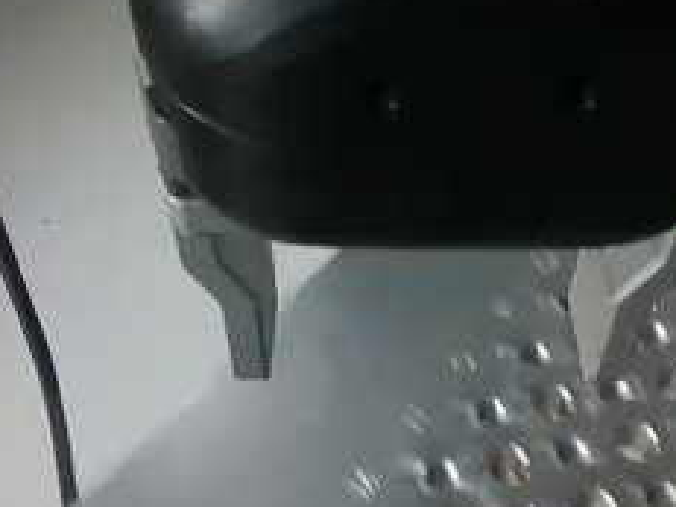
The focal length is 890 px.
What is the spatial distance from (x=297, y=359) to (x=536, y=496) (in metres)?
0.07

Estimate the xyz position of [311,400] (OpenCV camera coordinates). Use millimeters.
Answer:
(-6, 34, 205)

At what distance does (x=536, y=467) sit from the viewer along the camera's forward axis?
18.6 centimetres

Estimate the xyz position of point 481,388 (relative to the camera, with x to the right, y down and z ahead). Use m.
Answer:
(0.033, 0.031, 0.203)

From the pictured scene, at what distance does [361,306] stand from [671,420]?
7.8 centimetres

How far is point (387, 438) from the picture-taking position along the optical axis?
0.641ft

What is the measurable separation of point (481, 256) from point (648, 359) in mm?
51

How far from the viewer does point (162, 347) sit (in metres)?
0.23

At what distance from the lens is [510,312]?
21.9 centimetres

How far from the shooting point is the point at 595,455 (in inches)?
7.36

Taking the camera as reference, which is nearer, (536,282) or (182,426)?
(182,426)

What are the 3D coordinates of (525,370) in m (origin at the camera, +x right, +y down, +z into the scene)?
(0.044, 0.027, 0.205)

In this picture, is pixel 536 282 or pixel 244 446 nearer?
pixel 244 446

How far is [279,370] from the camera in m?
0.21

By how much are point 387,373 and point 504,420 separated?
0.098 feet

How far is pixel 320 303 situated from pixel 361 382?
28mm

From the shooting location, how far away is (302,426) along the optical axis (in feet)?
0.66

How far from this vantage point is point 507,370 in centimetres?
20.6

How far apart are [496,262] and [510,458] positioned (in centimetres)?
6.0

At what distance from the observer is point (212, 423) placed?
20.3cm
